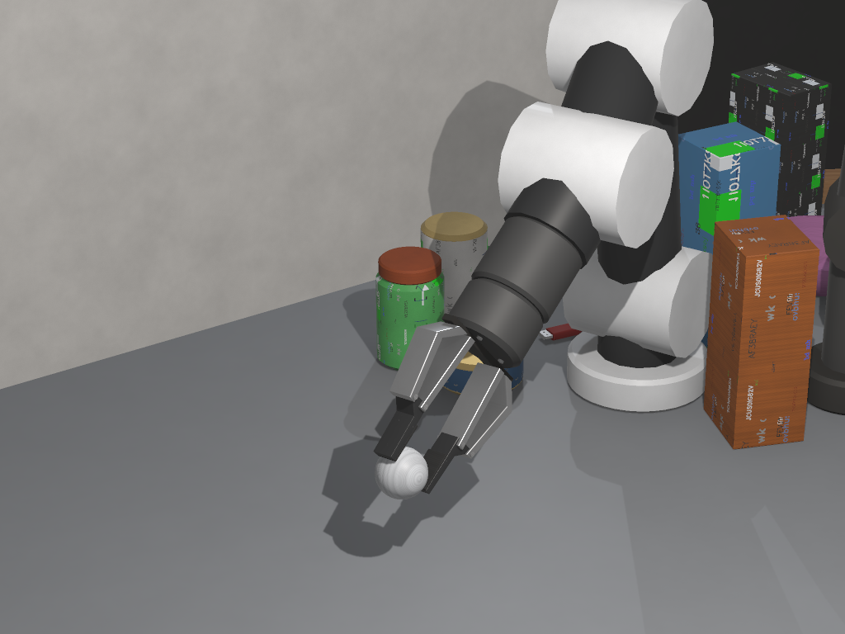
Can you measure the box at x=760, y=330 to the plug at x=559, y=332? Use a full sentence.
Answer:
Taking depth into account, the box at x=760, y=330 and the plug at x=559, y=332 are 0.30 m apart.
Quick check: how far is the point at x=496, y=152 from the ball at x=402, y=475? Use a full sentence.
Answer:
The direct distance between the point at x=496, y=152 and the ball at x=402, y=475 works out to 1.09 m.
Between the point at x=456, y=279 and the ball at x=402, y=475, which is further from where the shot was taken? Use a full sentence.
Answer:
Comparing the point at x=456, y=279 and the ball at x=402, y=475, the more distant object is the point at x=456, y=279.
